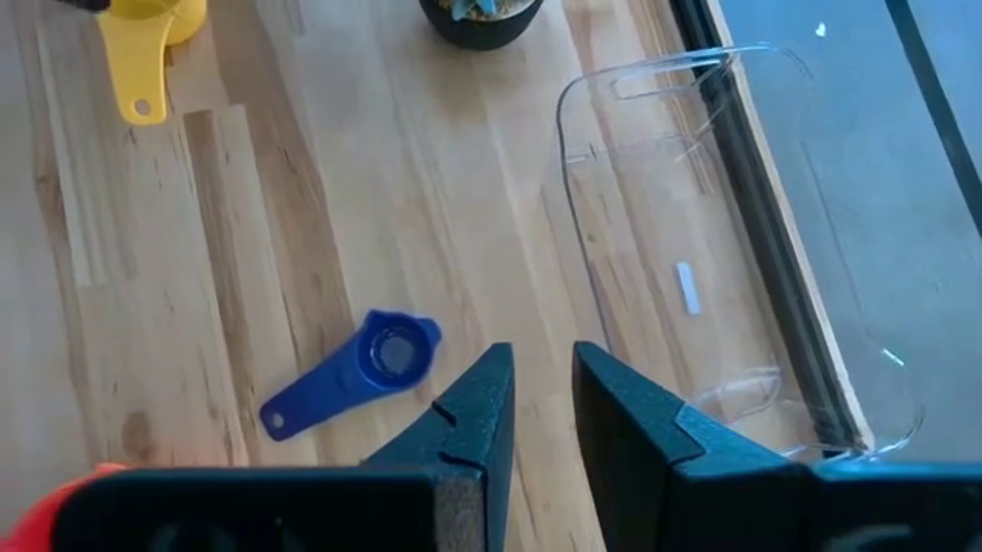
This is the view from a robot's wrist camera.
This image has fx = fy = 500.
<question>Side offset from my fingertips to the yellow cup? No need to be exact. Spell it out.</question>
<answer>left twenty-five centimetres</answer>
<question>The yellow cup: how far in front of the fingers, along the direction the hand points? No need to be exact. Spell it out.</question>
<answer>twenty-eight centimetres</answer>
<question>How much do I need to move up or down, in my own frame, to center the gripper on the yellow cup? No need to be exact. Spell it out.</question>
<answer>up ten centimetres</answer>
